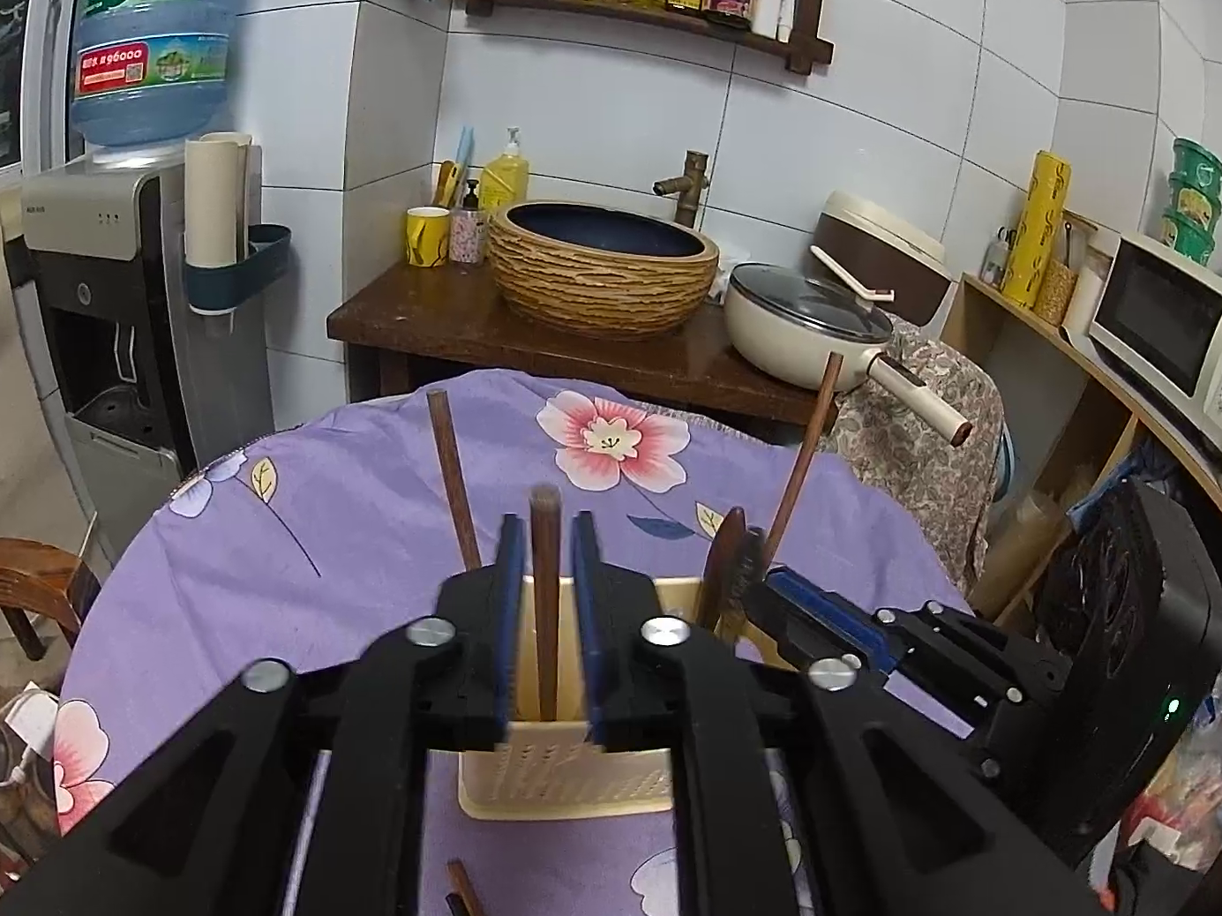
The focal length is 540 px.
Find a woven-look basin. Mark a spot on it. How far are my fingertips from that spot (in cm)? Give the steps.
Where the fingertips would meet: pixel (548, 529), depth ~ 13.1 cm
Woven-look basin: pixel (573, 266), depth ~ 73.1 cm
Ahead = object depth - fingertip depth = 73.1 - 13.1 = 60.0 cm
Right of the fingertips ~ 3.2 cm
Down from the fingertips ~ -20.2 cm
Straight-line distance = sqrt(ahead**2 + right**2 + down**2) = sqrt(60.0**2 + 3.2**2 + (-20.2)**2) = 63.4 cm
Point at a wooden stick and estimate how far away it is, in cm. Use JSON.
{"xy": [445, 438], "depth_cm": 19.3}
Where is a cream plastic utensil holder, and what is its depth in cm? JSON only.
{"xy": [548, 769], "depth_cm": 18.6}
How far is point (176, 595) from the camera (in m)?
0.314
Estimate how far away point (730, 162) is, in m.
1.018
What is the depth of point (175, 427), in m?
0.666
